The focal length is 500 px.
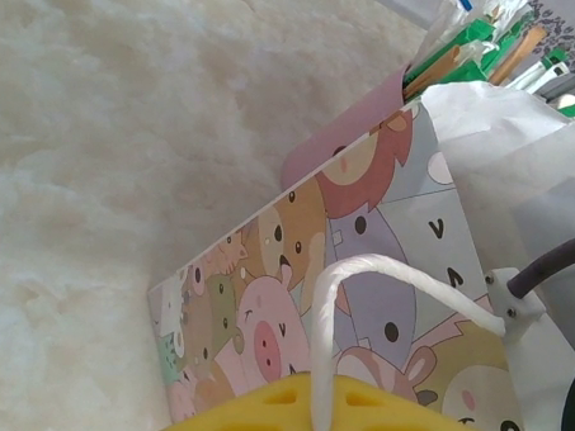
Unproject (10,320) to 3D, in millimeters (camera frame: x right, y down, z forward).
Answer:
(-166, 63, 308)

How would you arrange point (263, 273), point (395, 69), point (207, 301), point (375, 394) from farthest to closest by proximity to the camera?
point (395, 69), point (207, 301), point (263, 273), point (375, 394)

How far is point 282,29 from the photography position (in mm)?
534

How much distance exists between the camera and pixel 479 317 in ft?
0.420

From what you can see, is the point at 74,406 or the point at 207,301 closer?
the point at 207,301

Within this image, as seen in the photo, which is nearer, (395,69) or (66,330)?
(66,330)

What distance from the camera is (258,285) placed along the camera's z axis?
0.229 meters

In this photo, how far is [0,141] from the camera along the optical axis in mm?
341

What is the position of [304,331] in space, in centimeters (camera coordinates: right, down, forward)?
(0.7, 4.6, 20.0)

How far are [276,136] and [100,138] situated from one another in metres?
0.161

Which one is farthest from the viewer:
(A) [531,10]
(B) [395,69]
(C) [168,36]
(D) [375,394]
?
(B) [395,69]

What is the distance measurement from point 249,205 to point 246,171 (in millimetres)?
32

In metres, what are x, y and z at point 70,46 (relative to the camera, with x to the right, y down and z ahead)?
(-0.167, -0.130, 0.393)

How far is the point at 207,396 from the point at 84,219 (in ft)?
0.503

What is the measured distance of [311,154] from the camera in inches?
17.02

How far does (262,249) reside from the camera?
0.225m

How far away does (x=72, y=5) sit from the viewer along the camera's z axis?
1.332 ft

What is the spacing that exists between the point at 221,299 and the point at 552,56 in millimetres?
306

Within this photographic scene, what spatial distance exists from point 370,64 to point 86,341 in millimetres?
443

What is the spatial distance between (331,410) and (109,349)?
0.291 m

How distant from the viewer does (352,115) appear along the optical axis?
1.291 feet

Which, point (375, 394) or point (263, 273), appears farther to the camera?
point (263, 273)

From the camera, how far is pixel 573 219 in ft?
0.660
